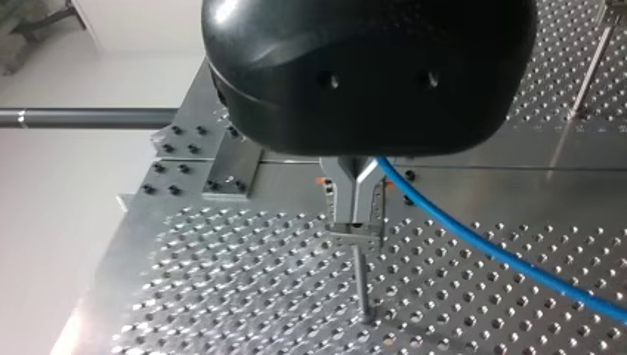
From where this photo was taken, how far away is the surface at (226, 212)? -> About 0.447 metres
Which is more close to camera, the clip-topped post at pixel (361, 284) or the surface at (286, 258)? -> The clip-topped post at pixel (361, 284)
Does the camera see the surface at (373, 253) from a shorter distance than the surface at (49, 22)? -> Yes
